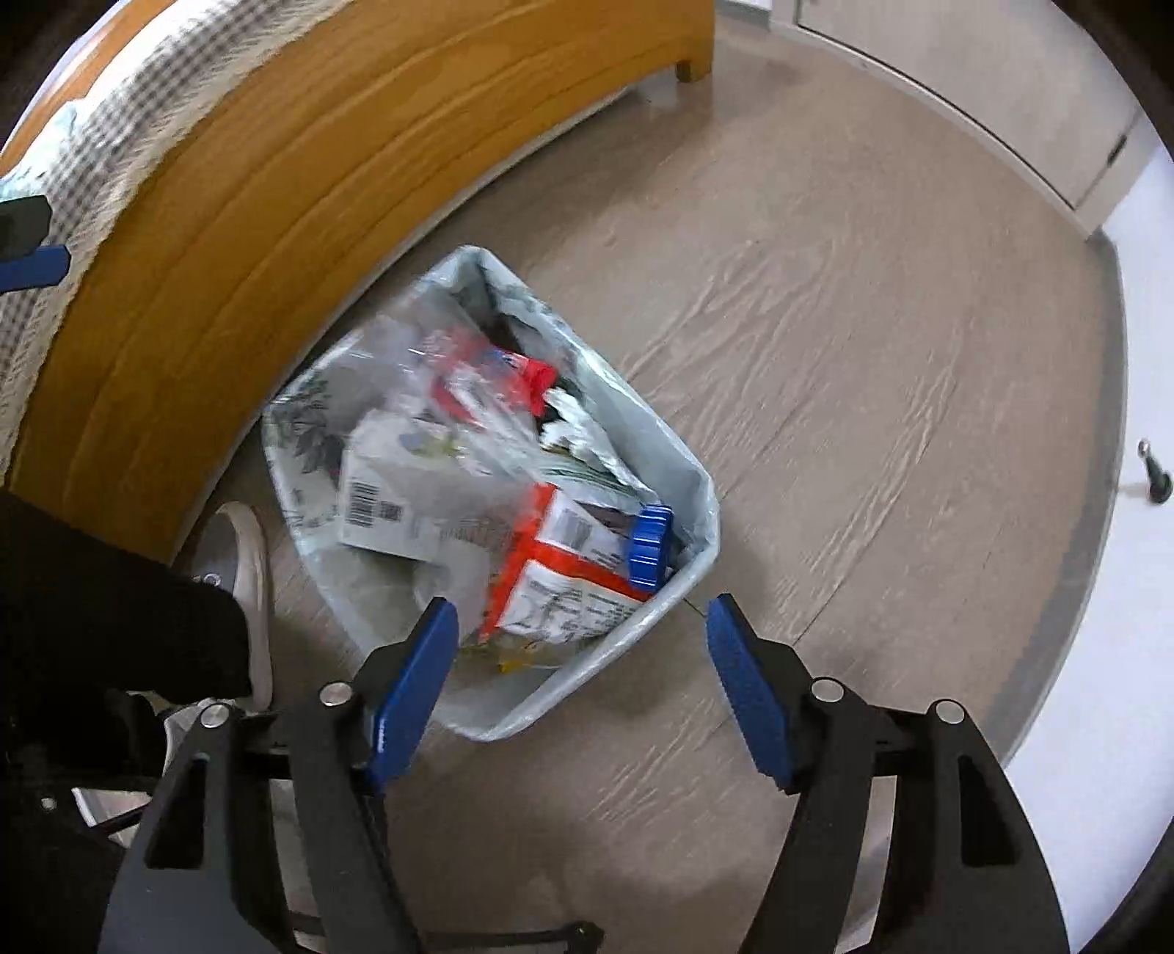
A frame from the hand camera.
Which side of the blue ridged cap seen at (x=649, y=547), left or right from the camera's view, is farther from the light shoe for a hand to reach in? right
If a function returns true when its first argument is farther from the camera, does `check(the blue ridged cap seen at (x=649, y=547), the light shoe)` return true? no
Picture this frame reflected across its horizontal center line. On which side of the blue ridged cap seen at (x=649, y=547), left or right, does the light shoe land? left
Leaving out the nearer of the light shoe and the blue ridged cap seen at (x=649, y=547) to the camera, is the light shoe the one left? yes
